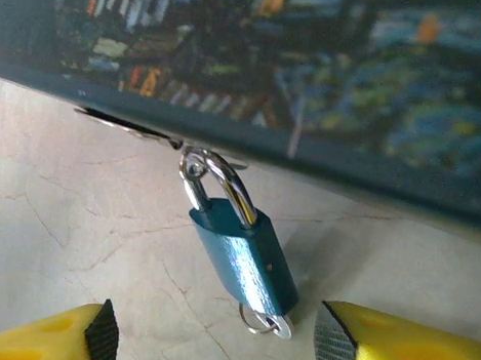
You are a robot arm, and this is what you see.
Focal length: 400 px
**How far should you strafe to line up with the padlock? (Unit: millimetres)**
5 to the right

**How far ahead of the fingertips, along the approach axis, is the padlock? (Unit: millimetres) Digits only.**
6

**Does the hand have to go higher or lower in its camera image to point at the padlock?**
up

